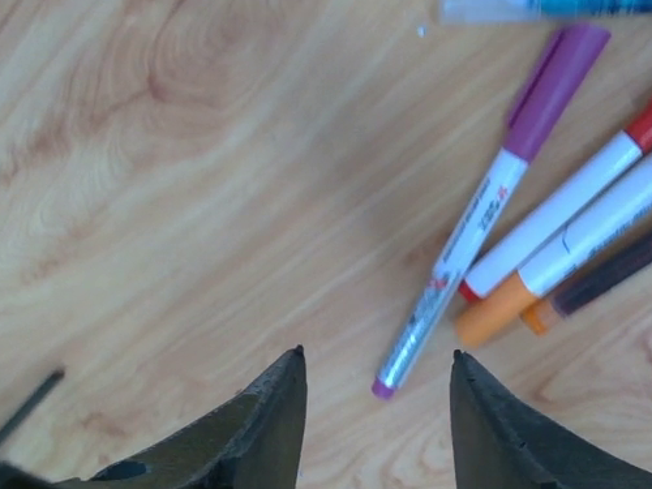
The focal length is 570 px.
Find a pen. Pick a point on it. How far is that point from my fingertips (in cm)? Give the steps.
Where the fingertips would meet: pixel (379, 359), depth ≈ 14.9 cm
Pen: pixel (571, 52), depth ≈ 16.0 cm
Forward = object depth - fingertip depth = 16.0 - 14.9 = 1.1 cm
Right of the fingertips ≈ 5.5 cm
Down from the fingertips ≈ -8.6 cm
Straight-line distance = √(forward² + right² + down²) = √(1.1² + 5.5² + (-8.6)²) = 10.3 cm
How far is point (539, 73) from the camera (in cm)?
17.0
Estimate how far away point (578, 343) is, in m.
0.20
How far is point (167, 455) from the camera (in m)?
0.08
